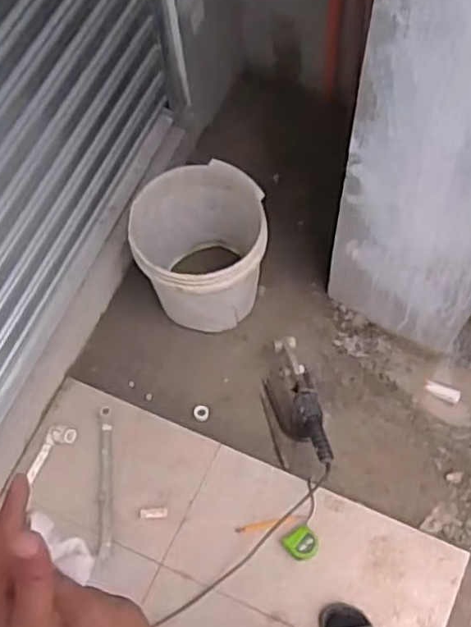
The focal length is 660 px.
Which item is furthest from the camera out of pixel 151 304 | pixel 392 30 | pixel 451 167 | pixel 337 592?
pixel 151 304

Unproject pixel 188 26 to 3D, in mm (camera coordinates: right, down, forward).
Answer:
(-119, -723, 1848)

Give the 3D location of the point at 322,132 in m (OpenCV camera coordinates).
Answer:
(0.258, -0.514, 2.038)

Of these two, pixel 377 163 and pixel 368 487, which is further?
pixel 368 487

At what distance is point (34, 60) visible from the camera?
133.0 centimetres

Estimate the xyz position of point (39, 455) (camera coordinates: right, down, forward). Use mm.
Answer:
(-480, 356, 1597)

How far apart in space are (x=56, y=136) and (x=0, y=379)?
54.7cm

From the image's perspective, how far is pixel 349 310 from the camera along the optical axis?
71.39 inches

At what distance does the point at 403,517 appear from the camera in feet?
4.930

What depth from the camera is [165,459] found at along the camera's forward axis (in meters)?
1.576

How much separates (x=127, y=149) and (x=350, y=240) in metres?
0.654

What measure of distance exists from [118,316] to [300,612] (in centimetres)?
88.4

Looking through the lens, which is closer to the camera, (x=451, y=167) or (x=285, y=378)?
(x=451, y=167)

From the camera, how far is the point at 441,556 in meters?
1.430

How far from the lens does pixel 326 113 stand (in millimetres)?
2030

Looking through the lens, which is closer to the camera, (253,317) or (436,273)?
(436,273)

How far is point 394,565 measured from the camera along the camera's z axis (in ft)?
4.657

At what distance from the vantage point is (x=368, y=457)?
62.55 inches

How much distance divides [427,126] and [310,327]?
0.721m

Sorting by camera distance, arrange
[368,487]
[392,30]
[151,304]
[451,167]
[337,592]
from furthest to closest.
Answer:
1. [151,304]
2. [368,487]
3. [337,592]
4. [451,167]
5. [392,30]

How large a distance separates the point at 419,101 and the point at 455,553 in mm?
966

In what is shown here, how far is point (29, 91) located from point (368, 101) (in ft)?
2.101

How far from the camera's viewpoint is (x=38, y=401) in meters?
1.640
